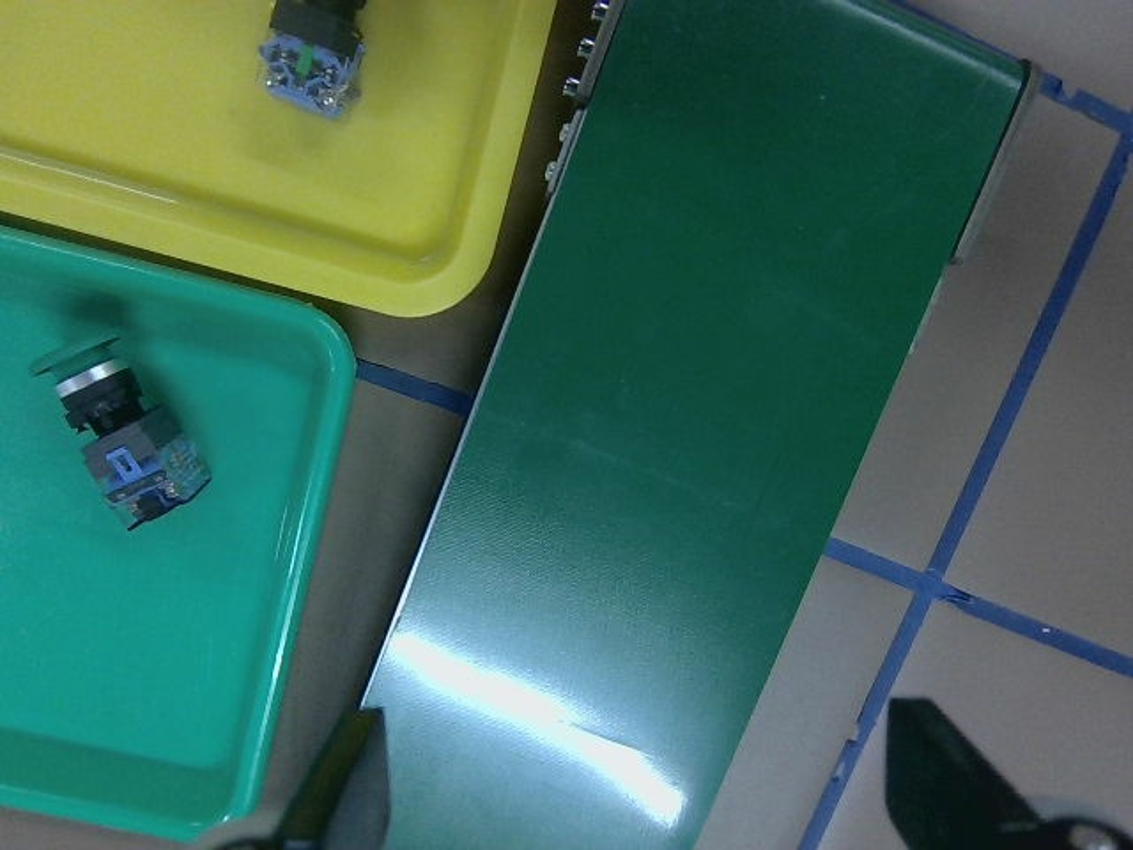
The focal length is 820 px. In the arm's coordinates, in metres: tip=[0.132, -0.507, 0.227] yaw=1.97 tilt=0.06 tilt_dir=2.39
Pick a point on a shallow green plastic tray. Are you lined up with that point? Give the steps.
Shallow green plastic tray: pixel (147, 638)
Where the gripper would land: (578, 537)
Gap right in the picture: about -0.198 m
Gap up in the picture: about -0.057 m
Picture right, in the arm's axes = (cos(yaw), sin(yaw)) = (cos(1.97), sin(1.97)) = (-0.389, 0.921)
Picture up, in the arm's axes = (-sin(yaw), cos(yaw)) = (-0.921, -0.389)
Move = gap right * picture right + gap up * picture up = -0.198 * (-0.389, 0.921) + (-0.057) * (-0.921, -0.389) = (0.130, -0.160) m
Goal = tip + move = (0.132, -0.507) + (0.130, -0.160) = (0.262, -0.667) m
Length of the move = sqrt(0.130^2 + (-0.160)^2) = 0.206 m
Lined up (within 0.02 m)? 0.206 >= 0.02, so no
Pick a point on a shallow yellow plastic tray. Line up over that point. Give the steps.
Shallow yellow plastic tray: pixel (144, 137)
Where the gripper would land: (578, 537)
Gap right in the picture: about -0.179 m
Gap up in the picture: about 0.167 m
Picture right, in the arm's axes = (cos(yaw), sin(yaw)) = (cos(1.97), sin(1.97)) = (-0.389, 0.921)
Picture up, in the arm's axes = (-sin(yaw), cos(yaw)) = (-0.921, -0.389)
Move = gap right * picture right + gap up * picture up = -0.179 * (-0.389, 0.921) + 0.167 * (-0.921, -0.389) = (-0.084, -0.230) m
Goal = tip + move = (0.132, -0.507) + (-0.084, -0.230) = (0.048, -0.737) m
Length of the move = sqrt((-0.084)^2 + (-0.230)^2) = 0.245 m
Lined up already (within 0.02 m)? 0.245 >= 0.02, so no
